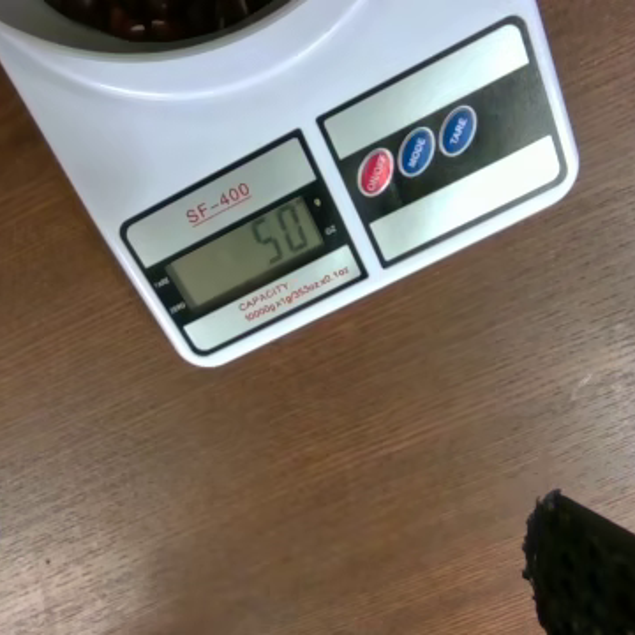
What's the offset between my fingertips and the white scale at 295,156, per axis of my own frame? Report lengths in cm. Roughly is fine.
Right by 1 centimetre, then up by 4 centimetres, then forward by 12 centimetres
